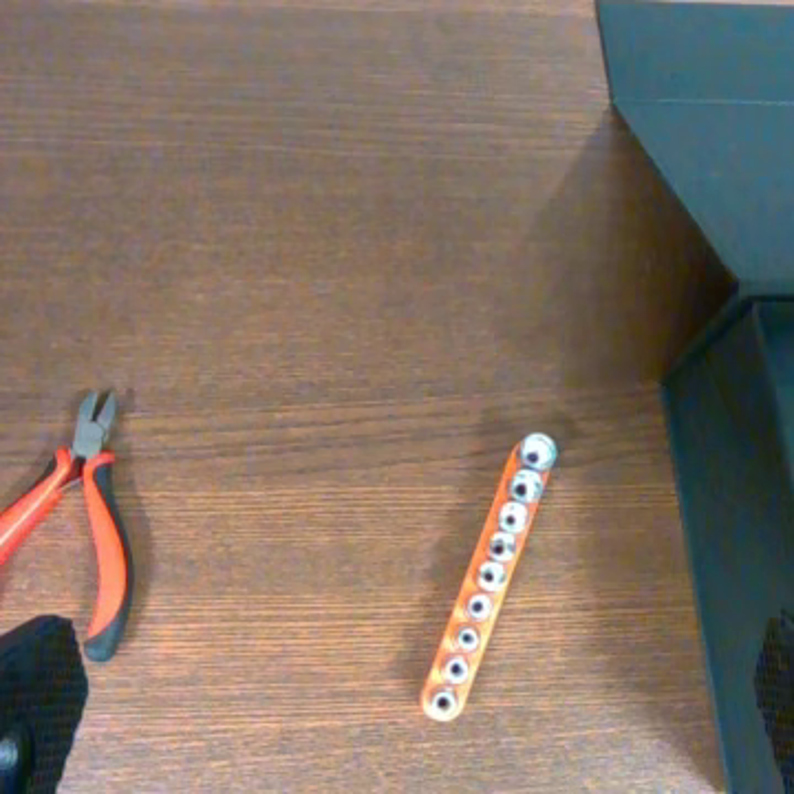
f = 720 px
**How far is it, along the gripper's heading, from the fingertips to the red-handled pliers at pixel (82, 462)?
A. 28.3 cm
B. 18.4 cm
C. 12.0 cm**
B. 18.4 cm

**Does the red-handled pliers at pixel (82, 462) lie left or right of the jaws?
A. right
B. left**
B. left

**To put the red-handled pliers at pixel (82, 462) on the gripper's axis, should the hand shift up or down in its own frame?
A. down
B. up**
A. down

